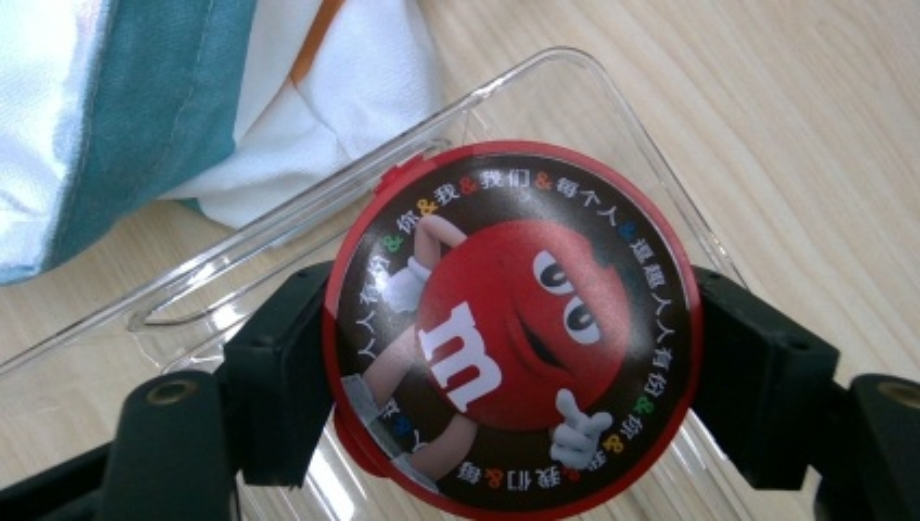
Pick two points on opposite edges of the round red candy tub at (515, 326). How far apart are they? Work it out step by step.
Actual size ~ 6.0 cm
Edges: (326, 329), (699, 329)
Size in pixels = 699 - 326 = 373 px
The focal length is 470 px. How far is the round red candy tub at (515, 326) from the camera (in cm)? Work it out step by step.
Depth = focal length * actual size / size in pixels = 470 * 6.0 / 373 = 7.6 cm
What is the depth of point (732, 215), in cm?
18.5
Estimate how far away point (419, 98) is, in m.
0.156
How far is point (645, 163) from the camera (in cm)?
18.6
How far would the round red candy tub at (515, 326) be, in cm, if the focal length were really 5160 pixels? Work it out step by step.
Depth = focal length * actual size / size in pixels = 5160 * 6.0 / 373 = 83.0 cm
